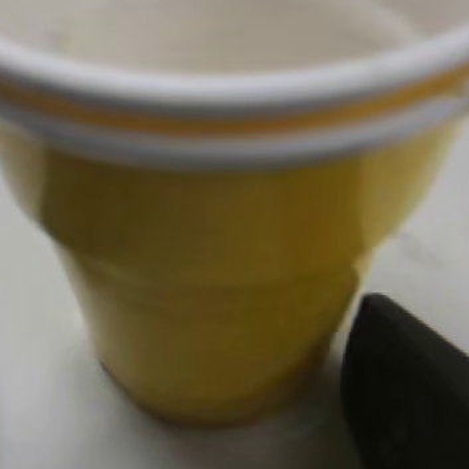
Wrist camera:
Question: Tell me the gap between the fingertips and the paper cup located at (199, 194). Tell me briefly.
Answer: Something like 2.7 inches.

